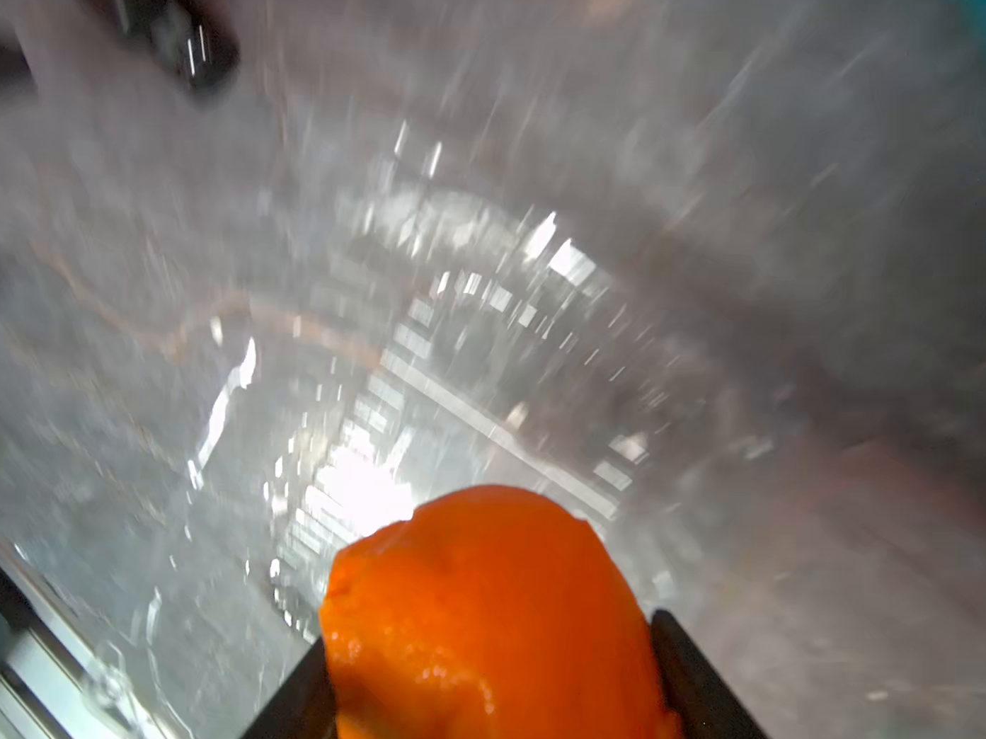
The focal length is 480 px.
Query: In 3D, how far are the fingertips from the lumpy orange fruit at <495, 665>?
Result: About 1.4 inches
